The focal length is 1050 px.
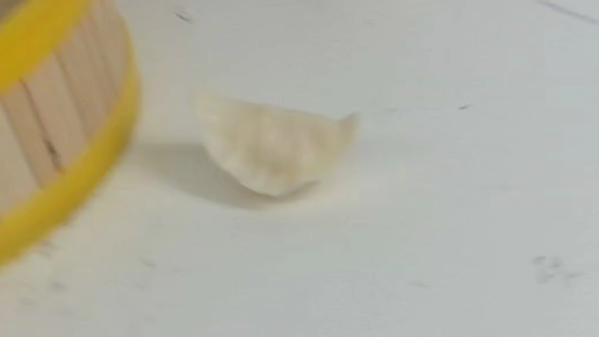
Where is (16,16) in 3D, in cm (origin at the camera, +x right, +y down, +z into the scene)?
(-8.7, -4.6, 33.8)

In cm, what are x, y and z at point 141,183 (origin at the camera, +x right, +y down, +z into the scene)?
(-5.6, 0.5, 37.8)

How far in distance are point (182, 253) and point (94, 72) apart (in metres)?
0.07

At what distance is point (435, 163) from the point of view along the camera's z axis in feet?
1.19

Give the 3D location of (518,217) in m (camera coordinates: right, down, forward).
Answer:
(0.070, 0.016, 0.332)

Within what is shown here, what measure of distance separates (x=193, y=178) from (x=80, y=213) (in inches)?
1.60

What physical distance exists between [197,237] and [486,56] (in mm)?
138

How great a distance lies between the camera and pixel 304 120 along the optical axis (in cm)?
35.5

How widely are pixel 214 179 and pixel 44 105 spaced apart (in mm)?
62

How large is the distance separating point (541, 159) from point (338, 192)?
69 mm

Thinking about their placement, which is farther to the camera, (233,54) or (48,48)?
(233,54)

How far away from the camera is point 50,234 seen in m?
0.36

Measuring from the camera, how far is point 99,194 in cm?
37.6

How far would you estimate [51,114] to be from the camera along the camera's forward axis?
0.35 meters

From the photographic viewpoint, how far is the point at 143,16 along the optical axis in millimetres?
472

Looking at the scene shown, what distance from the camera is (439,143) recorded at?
0.37 meters

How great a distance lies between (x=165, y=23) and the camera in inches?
18.24

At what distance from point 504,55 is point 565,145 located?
0.06 metres

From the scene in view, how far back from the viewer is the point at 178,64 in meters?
0.44

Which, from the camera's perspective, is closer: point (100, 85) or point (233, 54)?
point (100, 85)

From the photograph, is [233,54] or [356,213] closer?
[356,213]
